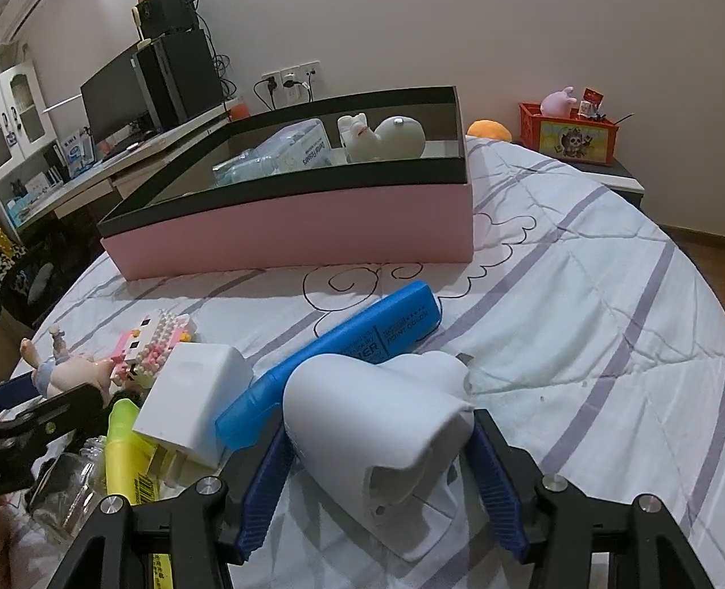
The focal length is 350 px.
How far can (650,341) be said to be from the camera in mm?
115

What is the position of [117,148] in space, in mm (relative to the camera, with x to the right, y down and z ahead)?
(-1183, -740, 1288)

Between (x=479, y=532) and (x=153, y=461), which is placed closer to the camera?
(x=479, y=532)

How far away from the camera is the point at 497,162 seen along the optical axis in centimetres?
27.0

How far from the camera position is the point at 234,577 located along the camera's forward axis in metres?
0.082

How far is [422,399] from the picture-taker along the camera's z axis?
8.0 centimetres

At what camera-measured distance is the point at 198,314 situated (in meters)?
0.191

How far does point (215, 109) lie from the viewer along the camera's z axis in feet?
3.651

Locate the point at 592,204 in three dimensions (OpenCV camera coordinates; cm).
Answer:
(15.8, -6.7, 20.2)

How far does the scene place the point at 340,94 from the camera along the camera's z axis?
1.196 meters

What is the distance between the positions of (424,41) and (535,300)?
1248mm

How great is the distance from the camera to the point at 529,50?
3.008 feet

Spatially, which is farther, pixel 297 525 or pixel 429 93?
pixel 429 93

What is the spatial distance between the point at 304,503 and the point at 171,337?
0.349 feet

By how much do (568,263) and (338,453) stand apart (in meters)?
0.151

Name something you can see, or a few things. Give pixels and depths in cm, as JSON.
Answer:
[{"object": "pink open box", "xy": [295, 224], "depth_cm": 18.8}, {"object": "smooth white hollow plastic housing", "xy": [380, 417], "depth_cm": 7.9}]

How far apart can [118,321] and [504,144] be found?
367 mm

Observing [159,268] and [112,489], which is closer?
[112,489]
